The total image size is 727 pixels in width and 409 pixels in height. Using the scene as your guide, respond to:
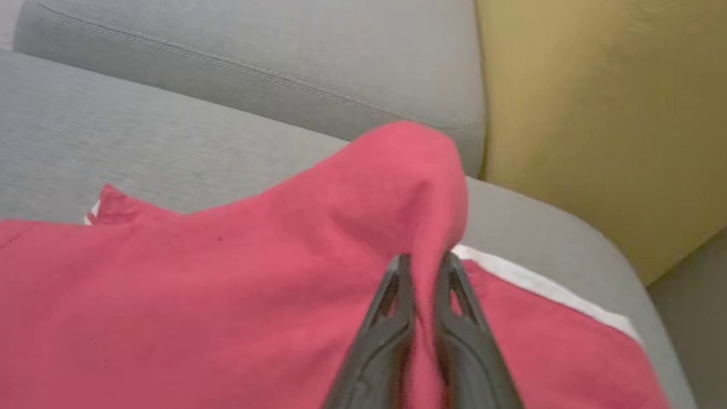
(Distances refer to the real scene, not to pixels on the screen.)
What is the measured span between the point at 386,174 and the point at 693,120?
0.393 metres

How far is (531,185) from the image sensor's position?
464 millimetres

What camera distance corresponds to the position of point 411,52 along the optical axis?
55.9 centimetres

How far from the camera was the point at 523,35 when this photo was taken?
558mm

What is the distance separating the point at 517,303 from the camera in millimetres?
218

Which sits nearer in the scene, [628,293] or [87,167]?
[87,167]

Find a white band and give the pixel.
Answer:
(542, 283)

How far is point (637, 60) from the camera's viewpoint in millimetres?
343

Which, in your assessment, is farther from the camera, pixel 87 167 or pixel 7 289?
pixel 87 167

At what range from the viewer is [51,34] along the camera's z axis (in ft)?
1.521

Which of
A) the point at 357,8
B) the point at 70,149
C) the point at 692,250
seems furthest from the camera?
the point at 357,8

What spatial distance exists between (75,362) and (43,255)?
56 mm

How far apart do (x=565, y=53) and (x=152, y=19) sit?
0.446 m

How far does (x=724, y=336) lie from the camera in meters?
0.436

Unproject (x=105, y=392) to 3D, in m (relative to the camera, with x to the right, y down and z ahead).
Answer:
(-0.085, 0.062, 0.139)

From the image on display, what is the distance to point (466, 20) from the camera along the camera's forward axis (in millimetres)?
736

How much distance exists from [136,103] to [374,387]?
334 mm

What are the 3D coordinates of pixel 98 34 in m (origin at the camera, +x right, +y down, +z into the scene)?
(-0.271, -0.174, 0.460)
